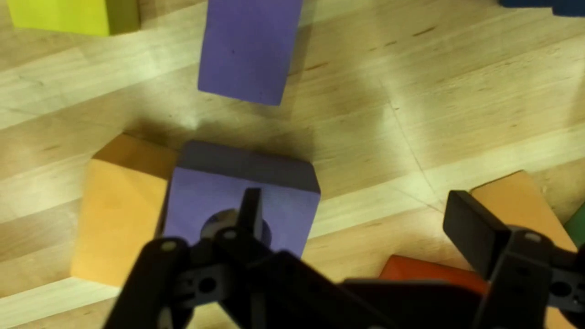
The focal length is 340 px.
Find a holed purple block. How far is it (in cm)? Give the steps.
Location: (219, 189)
Opposite edges: (168, 187), (315, 214)
Size in the image = sqrt((315 - 168)^2 + (214 - 187)^2) = 149 px
True size ≈ 7.7 cm
Depth = focal length * true size / size in the image = 340 * 7.7 / 149 = 17.6 cm
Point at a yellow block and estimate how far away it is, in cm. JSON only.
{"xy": [69, 16], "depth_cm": 13.2}
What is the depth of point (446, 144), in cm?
20.7
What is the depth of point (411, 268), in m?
0.228
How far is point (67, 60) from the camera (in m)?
0.173
